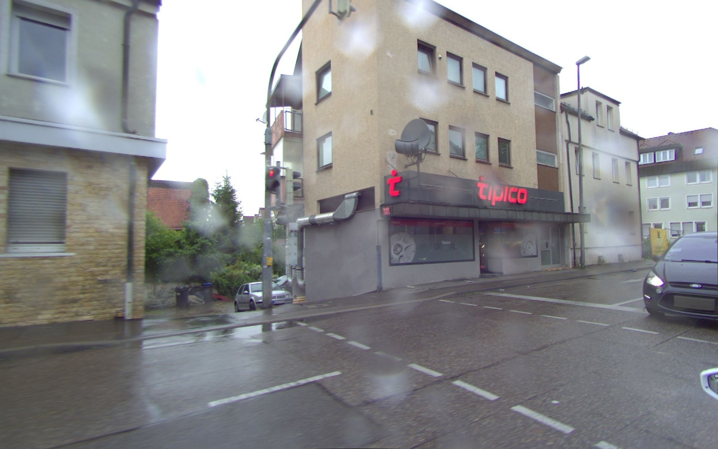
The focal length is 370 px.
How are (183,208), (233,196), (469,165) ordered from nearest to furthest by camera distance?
1. (469,165)
2. (233,196)
3. (183,208)

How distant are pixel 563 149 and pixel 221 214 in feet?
95.0

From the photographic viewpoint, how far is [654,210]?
46.0 metres

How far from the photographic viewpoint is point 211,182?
36766 mm

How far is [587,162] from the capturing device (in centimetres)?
1992

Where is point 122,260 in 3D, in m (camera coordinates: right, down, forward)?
(-4.86, 0.65, 7.48)

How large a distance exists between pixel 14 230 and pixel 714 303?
12.1 meters

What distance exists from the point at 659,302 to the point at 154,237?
2399 centimetres

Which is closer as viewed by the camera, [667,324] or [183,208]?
[667,324]

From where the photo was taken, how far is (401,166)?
12.2 m

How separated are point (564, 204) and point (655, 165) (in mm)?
38648

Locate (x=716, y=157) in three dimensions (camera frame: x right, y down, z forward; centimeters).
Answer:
(4015, -756, 4168)

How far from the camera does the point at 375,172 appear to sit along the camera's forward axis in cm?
1173

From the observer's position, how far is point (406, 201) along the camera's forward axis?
10770 mm

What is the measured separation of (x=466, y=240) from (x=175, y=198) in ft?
122

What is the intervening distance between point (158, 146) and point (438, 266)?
9247mm

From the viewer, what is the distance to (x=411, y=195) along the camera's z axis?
36.0ft

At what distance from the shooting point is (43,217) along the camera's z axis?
697 cm

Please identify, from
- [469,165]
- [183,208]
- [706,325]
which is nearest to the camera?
[706,325]

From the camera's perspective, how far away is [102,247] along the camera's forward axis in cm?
728

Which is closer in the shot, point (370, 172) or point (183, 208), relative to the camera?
point (370, 172)

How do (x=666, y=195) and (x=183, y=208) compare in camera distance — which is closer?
(x=183, y=208)

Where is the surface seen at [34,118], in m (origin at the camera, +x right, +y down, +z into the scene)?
(-5.92, -1.90, 6.67)
